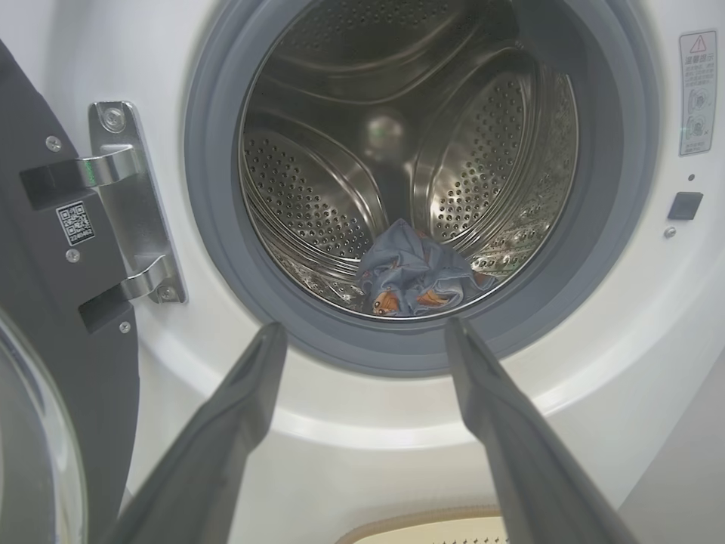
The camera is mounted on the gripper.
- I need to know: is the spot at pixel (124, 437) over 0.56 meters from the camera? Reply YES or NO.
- NO
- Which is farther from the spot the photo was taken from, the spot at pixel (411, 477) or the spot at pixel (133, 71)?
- the spot at pixel (411, 477)
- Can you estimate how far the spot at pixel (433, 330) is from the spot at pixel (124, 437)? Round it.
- approx. 0.27 meters
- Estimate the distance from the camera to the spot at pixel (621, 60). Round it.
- approx. 0.23 meters
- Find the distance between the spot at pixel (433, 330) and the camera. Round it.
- approx. 0.38 meters
